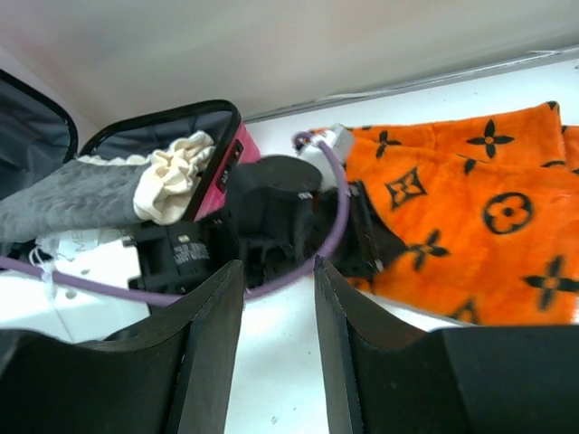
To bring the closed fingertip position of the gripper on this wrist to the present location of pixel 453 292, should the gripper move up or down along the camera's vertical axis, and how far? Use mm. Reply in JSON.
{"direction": "down", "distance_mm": 56}

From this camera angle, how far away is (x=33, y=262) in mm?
598

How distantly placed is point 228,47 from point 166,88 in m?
0.195

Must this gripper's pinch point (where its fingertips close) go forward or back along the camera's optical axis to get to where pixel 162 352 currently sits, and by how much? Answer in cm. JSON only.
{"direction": "back", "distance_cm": 9.1}

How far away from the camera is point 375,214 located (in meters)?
0.385

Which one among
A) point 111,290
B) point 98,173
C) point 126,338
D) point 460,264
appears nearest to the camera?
point 126,338

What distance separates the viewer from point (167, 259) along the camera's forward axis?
0.894 ft

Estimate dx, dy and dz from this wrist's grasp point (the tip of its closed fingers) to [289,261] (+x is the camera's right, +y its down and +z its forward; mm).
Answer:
(4, 16, 153)

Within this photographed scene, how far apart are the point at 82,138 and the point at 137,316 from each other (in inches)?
30.84

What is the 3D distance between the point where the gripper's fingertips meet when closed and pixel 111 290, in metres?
0.152

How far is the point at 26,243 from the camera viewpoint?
640 millimetres

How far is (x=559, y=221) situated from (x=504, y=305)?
0.340ft

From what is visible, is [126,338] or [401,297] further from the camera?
[401,297]

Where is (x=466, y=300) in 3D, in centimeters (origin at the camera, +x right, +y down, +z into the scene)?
(17.7, 8.2, 35.9)

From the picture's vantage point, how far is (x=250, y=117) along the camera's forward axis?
79.5 cm

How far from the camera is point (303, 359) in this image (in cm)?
42.6

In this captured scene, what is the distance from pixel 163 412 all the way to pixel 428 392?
0.157 feet

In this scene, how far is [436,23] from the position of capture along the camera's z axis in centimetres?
57.1

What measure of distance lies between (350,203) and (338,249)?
0.045m

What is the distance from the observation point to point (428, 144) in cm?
49.7

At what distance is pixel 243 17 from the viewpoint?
0.620m

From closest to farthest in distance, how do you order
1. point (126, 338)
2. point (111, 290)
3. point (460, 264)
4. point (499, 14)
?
point (126, 338)
point (111, 290)
point (460, 264)
point (499, 14)

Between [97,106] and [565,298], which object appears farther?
[97,106]

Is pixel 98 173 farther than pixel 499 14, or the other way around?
pixel 98 173

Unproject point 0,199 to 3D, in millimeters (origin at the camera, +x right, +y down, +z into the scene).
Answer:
(-588, -41, 715)

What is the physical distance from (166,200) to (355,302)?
1.486ft

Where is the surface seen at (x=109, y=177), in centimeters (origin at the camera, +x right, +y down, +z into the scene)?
(-33.1, -7.6, 64.6)
